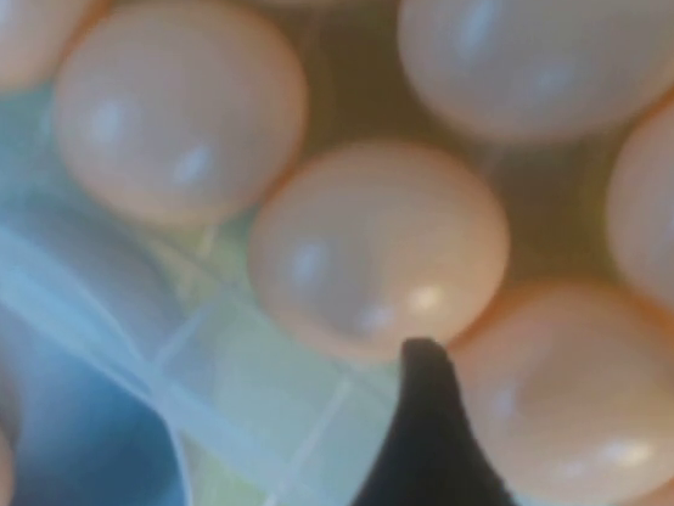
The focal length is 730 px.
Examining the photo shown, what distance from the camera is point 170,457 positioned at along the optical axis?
199 millimetres

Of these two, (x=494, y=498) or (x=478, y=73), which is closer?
(x=494, y=498)

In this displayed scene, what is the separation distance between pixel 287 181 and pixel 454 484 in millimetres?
82

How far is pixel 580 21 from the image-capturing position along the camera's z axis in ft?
0.378

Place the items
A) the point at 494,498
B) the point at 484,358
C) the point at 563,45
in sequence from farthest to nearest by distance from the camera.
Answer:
the point at 484,358, the point at 563,45, the point at 494,498

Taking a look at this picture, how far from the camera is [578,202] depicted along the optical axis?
0.160 meters

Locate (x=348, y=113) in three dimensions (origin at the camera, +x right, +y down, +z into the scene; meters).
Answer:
(0.003, -0.031, 0.164)

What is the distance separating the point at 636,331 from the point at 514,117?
45 millimetres

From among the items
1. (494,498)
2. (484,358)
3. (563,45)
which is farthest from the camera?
(484,358)

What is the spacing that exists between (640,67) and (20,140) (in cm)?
14.1

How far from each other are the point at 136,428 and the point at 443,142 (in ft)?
0.368

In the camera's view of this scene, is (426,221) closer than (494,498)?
No

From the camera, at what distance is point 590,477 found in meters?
0.138

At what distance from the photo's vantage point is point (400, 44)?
0.429ft

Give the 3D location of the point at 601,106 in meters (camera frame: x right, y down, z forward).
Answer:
(0.042, -0.024, 0.121)

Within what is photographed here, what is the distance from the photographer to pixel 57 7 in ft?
0.444

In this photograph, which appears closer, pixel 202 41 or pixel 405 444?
pixel 405 444

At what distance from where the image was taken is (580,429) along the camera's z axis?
135 mm

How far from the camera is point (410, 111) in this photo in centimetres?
16.2

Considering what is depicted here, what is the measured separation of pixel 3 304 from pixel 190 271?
0.174ft

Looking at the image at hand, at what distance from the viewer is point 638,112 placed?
0.127m

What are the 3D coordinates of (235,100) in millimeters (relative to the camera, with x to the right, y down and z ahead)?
(-18, -27, 129)

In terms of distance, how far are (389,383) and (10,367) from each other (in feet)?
0.343
